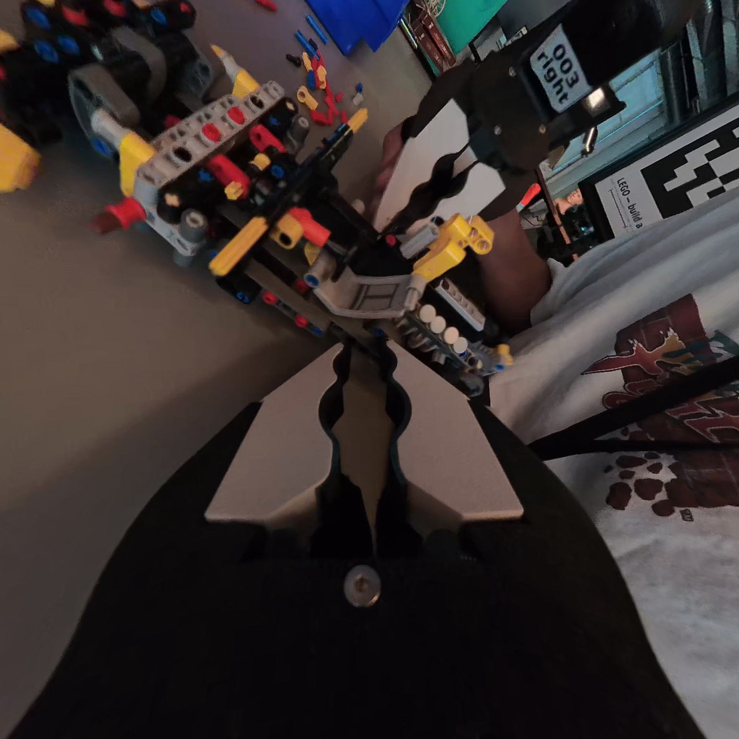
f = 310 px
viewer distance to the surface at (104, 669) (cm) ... 4.2
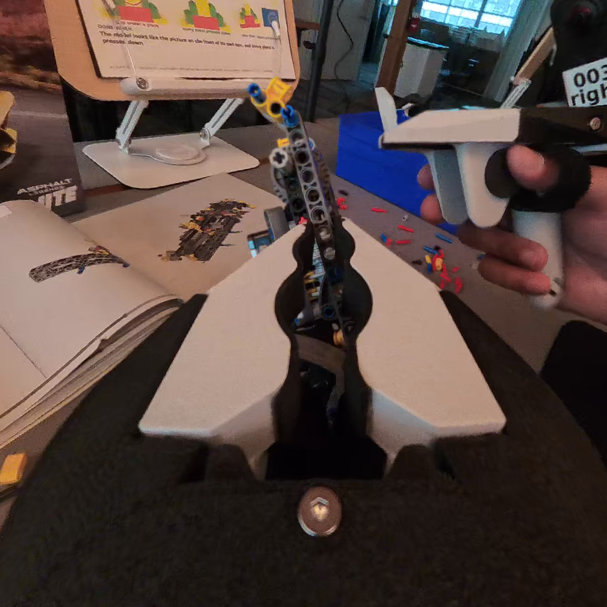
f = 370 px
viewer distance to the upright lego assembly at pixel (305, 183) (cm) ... 14.2
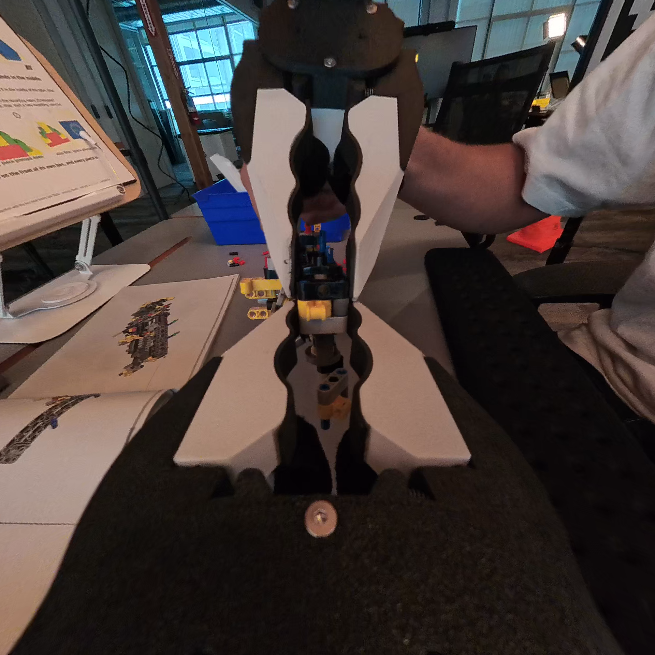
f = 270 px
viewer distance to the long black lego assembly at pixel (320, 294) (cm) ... 12.0
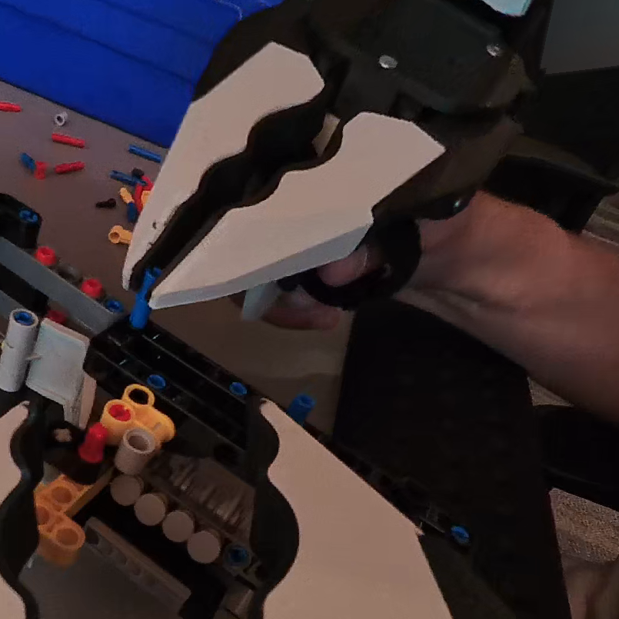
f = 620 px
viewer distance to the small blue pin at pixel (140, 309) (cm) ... 15.6
